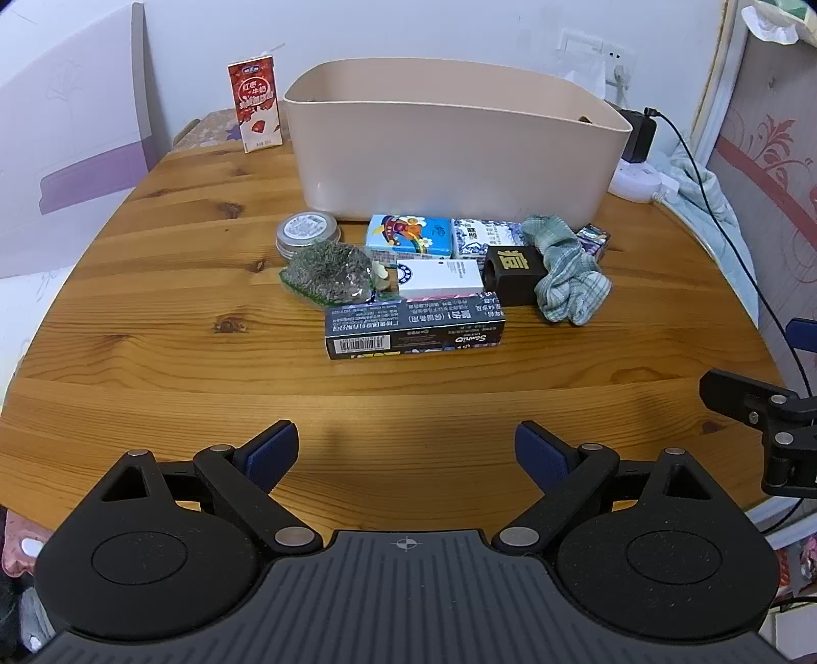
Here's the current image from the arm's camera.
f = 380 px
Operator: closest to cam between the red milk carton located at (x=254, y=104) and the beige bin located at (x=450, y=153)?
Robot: The beige bin
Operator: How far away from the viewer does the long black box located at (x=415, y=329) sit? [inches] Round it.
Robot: Roughly 9 inches
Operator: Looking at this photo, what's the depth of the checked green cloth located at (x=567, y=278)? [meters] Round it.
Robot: Roughly 0.22 meters
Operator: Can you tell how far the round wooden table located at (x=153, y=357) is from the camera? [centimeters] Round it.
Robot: Roughly 23 centimeters
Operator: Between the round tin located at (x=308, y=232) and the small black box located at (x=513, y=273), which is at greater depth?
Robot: The round tin
